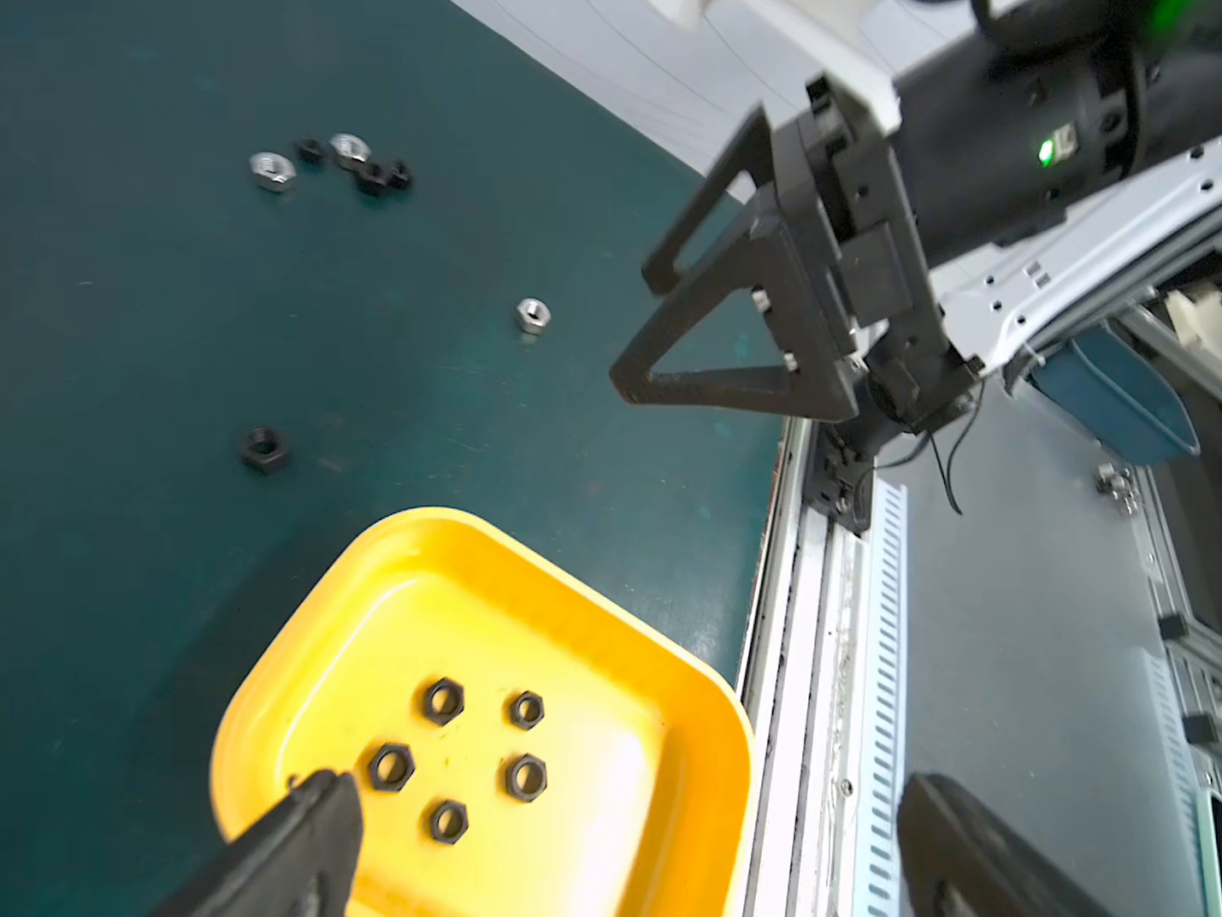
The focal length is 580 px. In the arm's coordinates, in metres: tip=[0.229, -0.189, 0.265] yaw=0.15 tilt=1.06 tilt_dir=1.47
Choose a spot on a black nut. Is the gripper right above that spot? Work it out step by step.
Black nut: pixel (442, 699)
Spot straight below the gripper: (431, 835)
Error right in the picture ≈ -0.004 m
Error up in the picture ≈ 0.061 m
Picture right, in the arm's axes = (cos(yaw), sin(yaw)) = (cos(0.15), sin(0.15)) = (0.989, 0.149)
Picture up, in the arm's axes = (-sin(yaw), cos(yaw)) = (-0.149, 0.989)
Move = error right × picture right + error up × picture up = -0.004 × (0.989, 0.149) + 0.061 × (-0.149, 0.989) = (-0.013, 0.060) m
New position = tip + move = (0.229, -0.189) + (-0.013, 0.060) = (0.216, -0.129) m
Distance to move = √((-0.013)² + 0.060²) = 0.061 m
Lined up (within 0.02 m)? 0.061 ≥ 0.02, so no
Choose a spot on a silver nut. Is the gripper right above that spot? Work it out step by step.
Silver nut: pixel (533, 314)
Spot straight below the gripper: (431, 835)
Error right in the picture ≈ 0.022 m
Error up in the picture ≈ 0.344 m
Picture right, in the arm's axes = (cos(yaw), sin(yaw)) = (cos(0.15), sin(0.15)) = (0.989, 0.149)
Picture up, in the arm's axes = (-sin(yaw), cos(yaw)) = (-0.149, 0.989)
Move = error right × picture right + error up × picture up = 0.022 × (0.989, 0.149) + 0.344 × (-0.149, 0.989) = (-0.029, 0.343) m
New position = tip + move = (0.229, -0.189) + (-0.029, 0.343) = (0.200, 0.154) m
Distance to move = √((-0.029)² + 0.343²) = 0.344 m
Lined up (within 0.02 m)? 0.344 ≥ 0.02, so no
